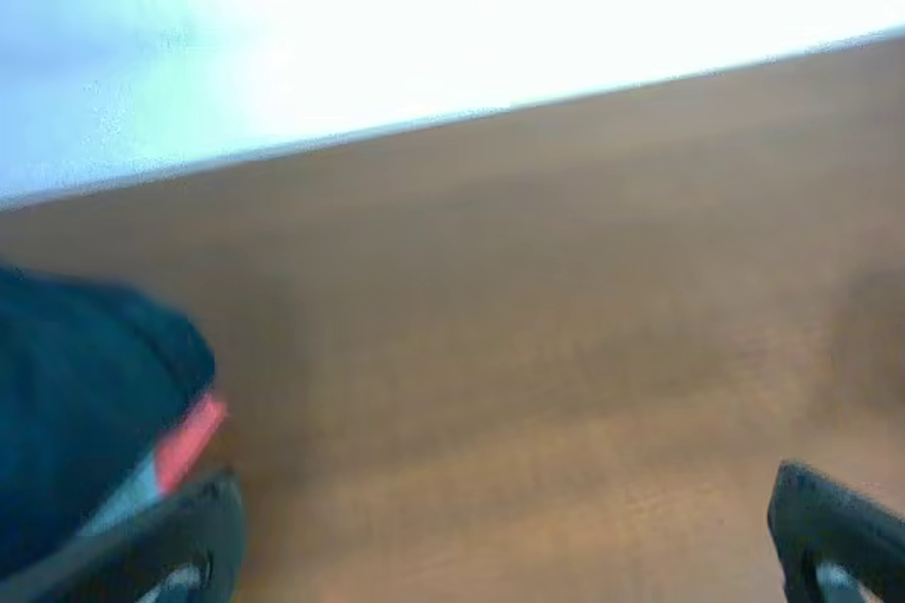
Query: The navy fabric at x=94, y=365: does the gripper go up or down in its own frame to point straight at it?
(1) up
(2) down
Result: (2)
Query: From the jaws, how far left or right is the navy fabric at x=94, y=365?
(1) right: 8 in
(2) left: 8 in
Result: (2)
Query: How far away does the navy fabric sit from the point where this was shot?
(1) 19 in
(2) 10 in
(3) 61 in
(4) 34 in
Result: (2)
